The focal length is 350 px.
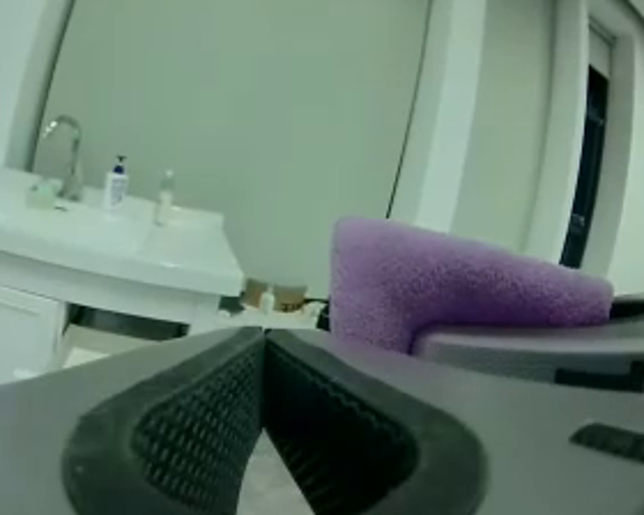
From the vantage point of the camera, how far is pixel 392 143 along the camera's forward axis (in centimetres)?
154.1

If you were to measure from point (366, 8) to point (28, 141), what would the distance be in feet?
4.973

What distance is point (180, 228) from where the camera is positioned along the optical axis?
102.3 centimetres

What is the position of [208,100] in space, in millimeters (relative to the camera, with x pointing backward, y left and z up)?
(-1166, 425, 586)

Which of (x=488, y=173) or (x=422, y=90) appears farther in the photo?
(x=488, y=173)

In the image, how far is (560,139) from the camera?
1847 millimetres

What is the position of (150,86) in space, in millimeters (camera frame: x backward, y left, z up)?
(-1066, 629, 613)

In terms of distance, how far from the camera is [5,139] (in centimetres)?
79.1

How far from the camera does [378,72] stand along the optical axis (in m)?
1.405

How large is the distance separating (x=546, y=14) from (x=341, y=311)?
101.95 inches

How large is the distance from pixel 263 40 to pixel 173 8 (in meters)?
0.381

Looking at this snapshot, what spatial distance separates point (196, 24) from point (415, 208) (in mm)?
1185

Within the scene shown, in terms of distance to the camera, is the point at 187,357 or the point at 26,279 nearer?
the point at 187,357

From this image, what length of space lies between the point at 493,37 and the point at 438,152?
84.4 centimetres

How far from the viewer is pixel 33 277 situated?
58.5cm

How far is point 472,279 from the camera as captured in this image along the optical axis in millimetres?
129

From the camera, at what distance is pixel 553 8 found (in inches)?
67.76

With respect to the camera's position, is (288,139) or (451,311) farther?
(288,139)

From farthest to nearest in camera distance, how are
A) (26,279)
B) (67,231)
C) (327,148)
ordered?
(327,148)
(67,231)
(26,279)

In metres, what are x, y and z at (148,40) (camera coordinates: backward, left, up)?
(-1.003, 0.635, 0.784)

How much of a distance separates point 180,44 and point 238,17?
0.851 ft

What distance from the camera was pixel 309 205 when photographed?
147.2cm

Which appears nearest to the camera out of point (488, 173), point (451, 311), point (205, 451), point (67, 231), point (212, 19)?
point (205, 451)
